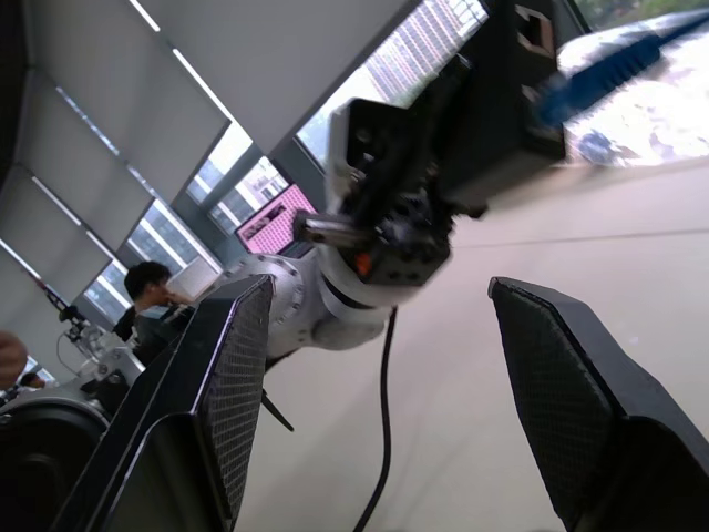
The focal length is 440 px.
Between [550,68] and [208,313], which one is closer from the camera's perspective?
[208,313]

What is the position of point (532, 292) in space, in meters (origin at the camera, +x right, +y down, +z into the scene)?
(0.036, 0.005, 0.086)

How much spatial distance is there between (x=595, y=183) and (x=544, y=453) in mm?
495

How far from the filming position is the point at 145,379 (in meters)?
0.064

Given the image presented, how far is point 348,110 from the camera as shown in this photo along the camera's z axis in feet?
0.664

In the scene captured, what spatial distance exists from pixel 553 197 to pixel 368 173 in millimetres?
415

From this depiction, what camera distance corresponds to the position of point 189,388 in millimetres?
61

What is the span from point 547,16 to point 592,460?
11.5 centimetres

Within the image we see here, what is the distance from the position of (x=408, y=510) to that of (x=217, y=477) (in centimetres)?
24.4

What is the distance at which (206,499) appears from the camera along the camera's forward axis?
64 millimetres

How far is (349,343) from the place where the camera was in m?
0.281

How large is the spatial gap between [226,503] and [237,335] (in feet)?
0.086

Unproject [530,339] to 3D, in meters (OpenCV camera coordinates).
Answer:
(0.034, 0.014, 0.082)

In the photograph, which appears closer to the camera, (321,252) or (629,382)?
(629,382)

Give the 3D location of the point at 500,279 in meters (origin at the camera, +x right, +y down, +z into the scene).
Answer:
(0.035, 0.003, 0.102)

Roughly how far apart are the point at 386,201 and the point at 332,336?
0.388 ft

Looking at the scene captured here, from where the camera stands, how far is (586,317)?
75 mm

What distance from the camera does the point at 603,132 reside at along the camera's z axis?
49.2 cm

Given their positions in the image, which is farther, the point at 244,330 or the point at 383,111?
the point at 383,111

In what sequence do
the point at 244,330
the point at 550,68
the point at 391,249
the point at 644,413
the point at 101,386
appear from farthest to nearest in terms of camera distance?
the point at 101,386
the point at 391,249
the point at 550,68
the point at 244,330
the point at 644,413

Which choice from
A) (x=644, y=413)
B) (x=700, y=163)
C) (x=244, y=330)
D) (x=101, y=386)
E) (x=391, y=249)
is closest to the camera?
(x=644, y=413)

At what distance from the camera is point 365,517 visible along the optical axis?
0.924 feet

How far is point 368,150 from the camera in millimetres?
201
